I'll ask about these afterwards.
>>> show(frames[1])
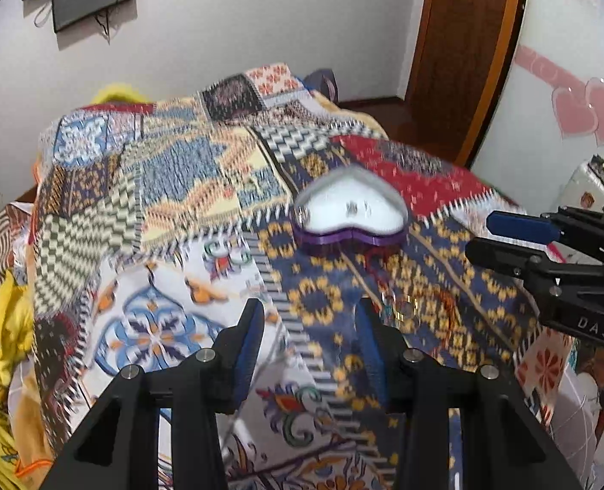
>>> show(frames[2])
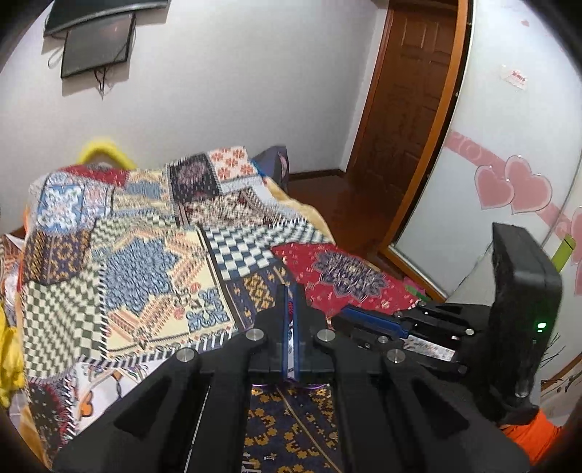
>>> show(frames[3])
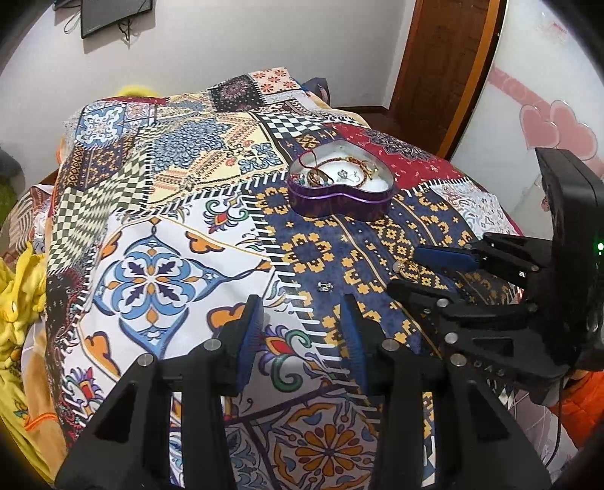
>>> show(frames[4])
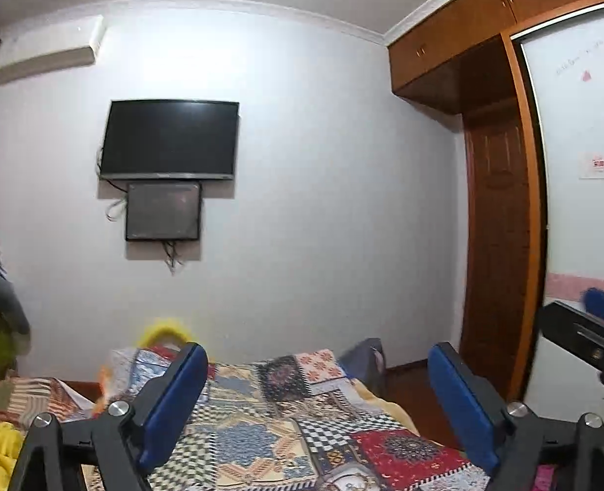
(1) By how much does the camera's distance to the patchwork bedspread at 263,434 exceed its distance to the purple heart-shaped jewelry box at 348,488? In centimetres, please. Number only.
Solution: 16.3
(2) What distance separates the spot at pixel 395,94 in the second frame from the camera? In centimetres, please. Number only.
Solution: 146.3
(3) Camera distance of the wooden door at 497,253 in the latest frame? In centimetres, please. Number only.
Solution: 180.3
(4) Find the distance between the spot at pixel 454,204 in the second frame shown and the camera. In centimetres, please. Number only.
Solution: 89.0
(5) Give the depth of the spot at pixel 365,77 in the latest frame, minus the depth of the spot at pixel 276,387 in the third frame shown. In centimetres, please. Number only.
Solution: 175.9
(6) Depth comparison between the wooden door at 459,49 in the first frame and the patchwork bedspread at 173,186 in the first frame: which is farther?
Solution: wooden door
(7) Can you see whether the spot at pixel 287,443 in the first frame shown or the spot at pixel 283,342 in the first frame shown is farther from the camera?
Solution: spot at pixel 283,342 in the first frame shown
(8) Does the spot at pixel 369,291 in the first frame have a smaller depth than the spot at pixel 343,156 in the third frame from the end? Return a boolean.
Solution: True
